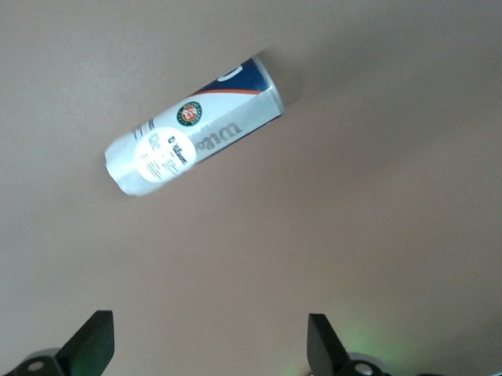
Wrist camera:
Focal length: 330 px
> For alignment with the can @ (242, 101), is a rightward move of the end effector required?
yes
> How far is the can @ (242, 101) from where the picture was taken?
35.3 centimetres
> What's the tool-frame vertical offset between the gripper's line and the can @ (242, 101)?
up: 15.9 centimetres
